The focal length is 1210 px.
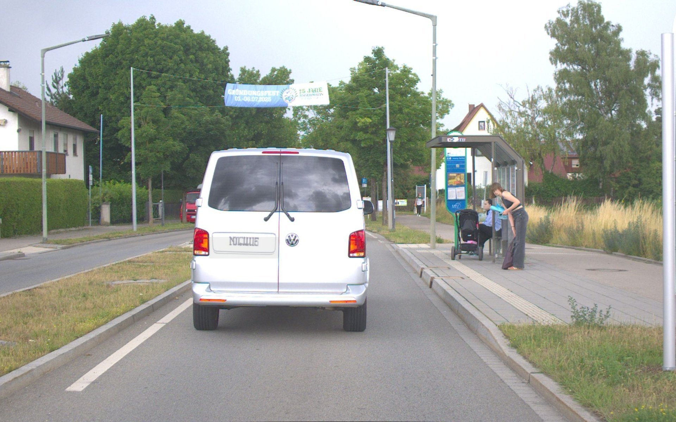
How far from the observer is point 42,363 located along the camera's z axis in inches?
388

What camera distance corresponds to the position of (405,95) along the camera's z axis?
55229 millimetres

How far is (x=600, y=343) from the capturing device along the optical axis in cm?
1097

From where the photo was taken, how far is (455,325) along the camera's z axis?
46.2ft

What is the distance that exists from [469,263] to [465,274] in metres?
3.35

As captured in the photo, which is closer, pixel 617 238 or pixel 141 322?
pixel 141 322

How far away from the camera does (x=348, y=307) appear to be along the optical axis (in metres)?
11.8

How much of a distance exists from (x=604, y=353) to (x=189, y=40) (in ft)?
229

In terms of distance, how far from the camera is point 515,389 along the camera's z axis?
31.0 feet

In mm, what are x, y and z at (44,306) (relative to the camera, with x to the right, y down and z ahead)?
(-3717, 1265, 15385)

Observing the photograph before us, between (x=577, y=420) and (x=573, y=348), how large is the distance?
282 cm

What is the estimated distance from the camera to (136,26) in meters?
79.2

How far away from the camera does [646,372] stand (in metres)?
8.70

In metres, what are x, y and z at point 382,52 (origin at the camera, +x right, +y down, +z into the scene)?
(2.17, -7.15, 56.23)

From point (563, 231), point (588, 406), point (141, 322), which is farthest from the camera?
point (563, 231)

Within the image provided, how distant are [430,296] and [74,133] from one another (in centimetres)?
5654

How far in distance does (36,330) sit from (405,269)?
42.3 ft

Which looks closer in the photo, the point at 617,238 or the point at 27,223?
the point at 617,238

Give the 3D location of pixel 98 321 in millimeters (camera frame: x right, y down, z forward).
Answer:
(-2503, 1207, 12697)

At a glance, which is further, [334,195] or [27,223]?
[27,223]

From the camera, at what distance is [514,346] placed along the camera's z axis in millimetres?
11192

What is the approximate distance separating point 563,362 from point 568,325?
2.66m

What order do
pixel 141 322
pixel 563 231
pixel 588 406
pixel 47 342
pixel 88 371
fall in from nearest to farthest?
pixel 588 406, pixel 88 371, pixel 47 342, pixel 141 322, pixel 563 231
